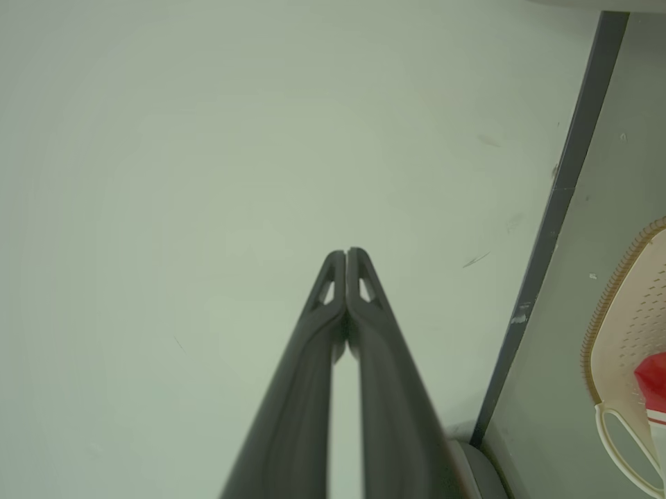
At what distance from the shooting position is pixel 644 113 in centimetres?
44.6

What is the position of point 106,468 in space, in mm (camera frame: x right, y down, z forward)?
(-711, 692, 1046)

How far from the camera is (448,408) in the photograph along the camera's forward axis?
1.053 metres

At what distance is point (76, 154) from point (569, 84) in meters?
0.710

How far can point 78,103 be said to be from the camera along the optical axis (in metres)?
0.427

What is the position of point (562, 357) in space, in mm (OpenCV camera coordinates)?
(471, 221, 697)

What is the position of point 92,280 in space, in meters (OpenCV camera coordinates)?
(-0.426, 0.055, 0.598)

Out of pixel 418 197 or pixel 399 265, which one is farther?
pixel 399 265

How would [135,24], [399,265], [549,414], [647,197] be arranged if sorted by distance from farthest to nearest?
[549,414], [399,265], [647,197], [135,24]

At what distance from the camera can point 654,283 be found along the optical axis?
0.366m

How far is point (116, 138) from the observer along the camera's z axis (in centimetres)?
46.1

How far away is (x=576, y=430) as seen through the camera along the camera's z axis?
675mm

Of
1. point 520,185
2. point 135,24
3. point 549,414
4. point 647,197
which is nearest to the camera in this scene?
point 135,24

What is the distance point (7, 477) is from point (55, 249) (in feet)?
3.390

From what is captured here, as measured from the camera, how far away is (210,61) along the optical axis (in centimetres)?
42.3

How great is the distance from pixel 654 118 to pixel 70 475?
1.664 metres

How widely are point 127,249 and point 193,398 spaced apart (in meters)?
0.470

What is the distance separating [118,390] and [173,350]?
0.213m

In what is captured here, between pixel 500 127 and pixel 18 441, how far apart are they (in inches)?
54.31

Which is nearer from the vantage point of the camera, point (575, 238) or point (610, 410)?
point (610, 410)

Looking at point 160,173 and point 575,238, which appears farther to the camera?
point 575,238

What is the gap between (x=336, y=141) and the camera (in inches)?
19.98

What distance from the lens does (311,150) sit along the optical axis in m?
0.512
